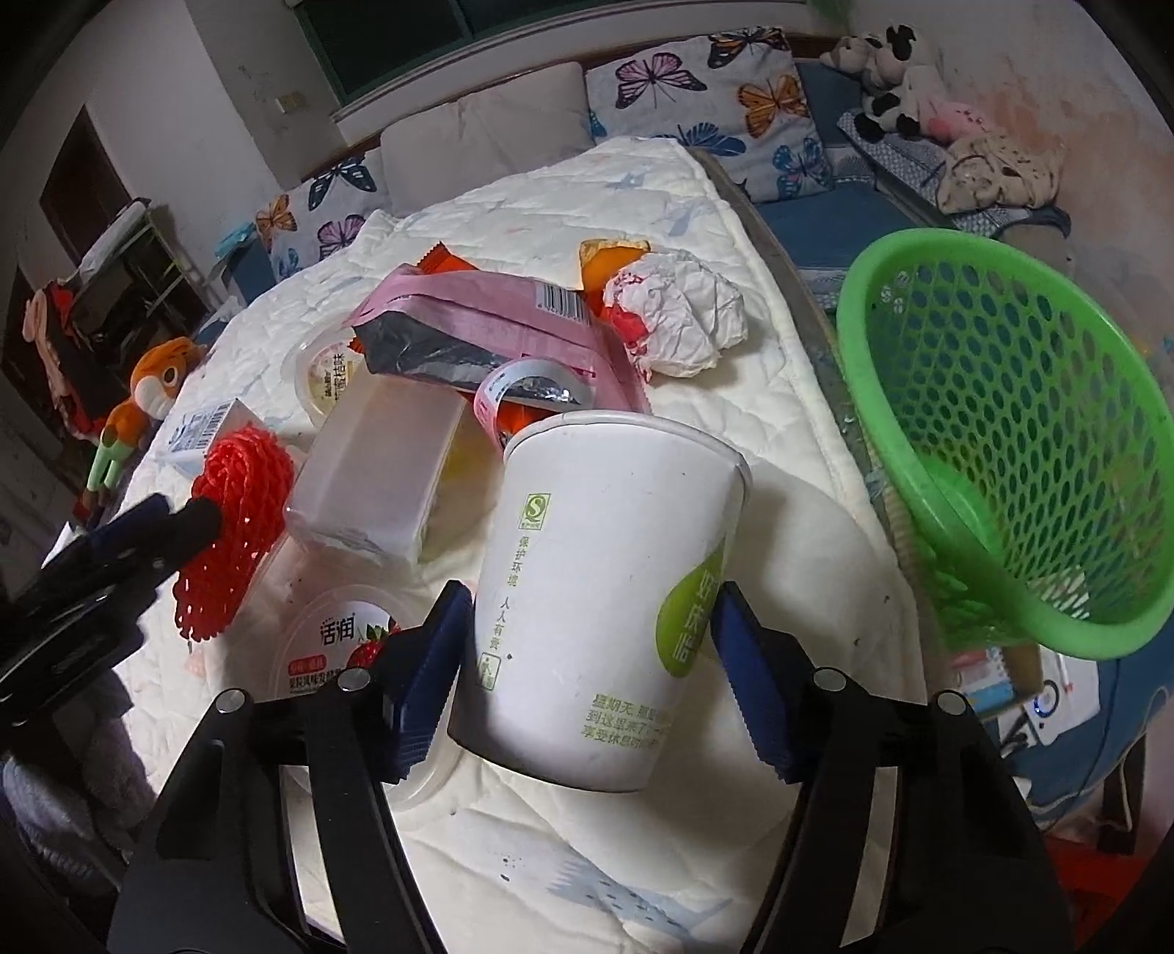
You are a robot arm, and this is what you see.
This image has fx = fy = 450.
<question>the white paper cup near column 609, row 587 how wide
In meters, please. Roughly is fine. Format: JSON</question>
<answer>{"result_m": 0.05}</answer>
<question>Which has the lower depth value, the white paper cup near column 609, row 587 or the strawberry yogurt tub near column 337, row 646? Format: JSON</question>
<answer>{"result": "white paper cup"}</answer>
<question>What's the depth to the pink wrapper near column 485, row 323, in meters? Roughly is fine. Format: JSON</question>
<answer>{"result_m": 0.15}</answer>
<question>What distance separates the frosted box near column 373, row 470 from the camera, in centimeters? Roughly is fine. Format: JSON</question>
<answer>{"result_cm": 15}</answer>
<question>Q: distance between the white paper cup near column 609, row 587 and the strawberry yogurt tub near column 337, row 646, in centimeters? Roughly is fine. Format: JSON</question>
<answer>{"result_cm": 12}</answer>
